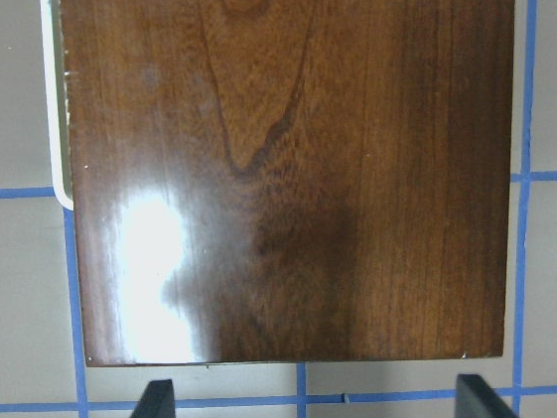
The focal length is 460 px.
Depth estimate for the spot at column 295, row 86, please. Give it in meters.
about 0.268 meters

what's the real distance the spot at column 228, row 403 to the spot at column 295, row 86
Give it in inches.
about 14.9 inches

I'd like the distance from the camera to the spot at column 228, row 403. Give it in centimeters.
about 50.6 centimeters

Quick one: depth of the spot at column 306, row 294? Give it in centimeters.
about 27.9 centimeters

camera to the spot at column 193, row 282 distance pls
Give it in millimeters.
about 277 millimeters

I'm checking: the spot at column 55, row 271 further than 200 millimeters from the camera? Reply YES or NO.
YES

